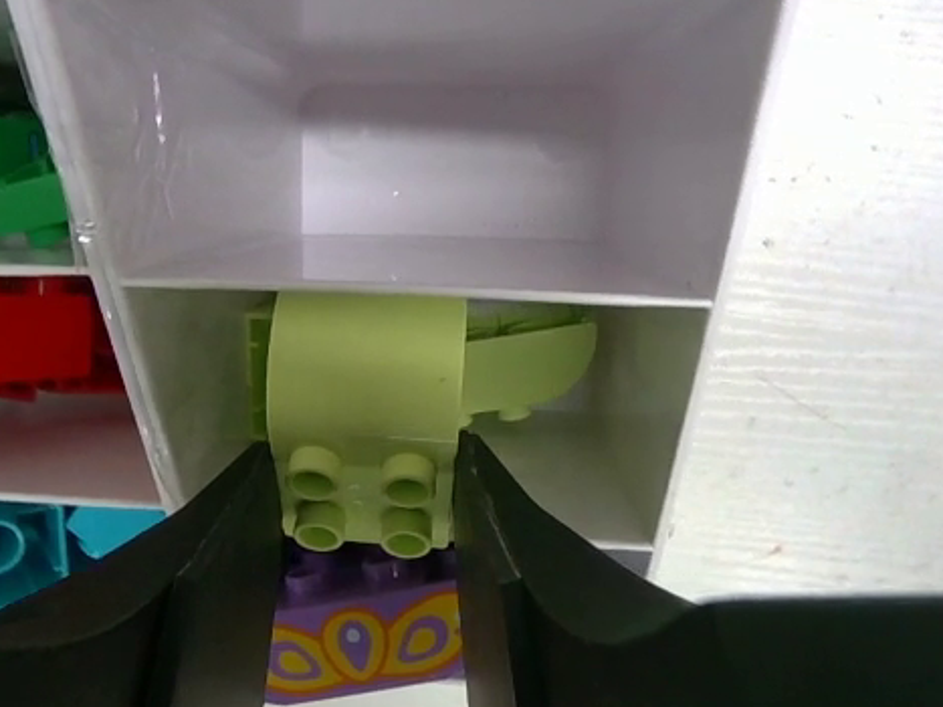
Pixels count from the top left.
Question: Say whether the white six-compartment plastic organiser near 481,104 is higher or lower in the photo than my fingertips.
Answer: Higher

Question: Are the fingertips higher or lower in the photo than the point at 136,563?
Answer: Higher

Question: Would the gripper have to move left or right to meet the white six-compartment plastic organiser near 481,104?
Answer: Right

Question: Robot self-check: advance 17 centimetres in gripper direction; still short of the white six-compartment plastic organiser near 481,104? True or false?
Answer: False

